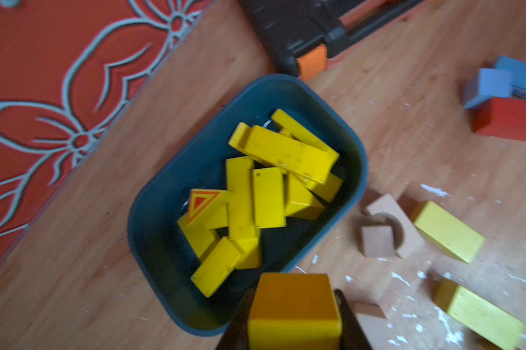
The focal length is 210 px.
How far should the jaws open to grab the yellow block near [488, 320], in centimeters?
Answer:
Approx. 2.9 centimeters
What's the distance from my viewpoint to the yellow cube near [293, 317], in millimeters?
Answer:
Approx. 70 millimeters
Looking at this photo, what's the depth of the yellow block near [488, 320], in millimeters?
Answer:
Approx. 196 millimeters
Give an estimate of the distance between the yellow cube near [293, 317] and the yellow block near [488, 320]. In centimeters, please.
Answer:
Approx. 23.3 centimeters
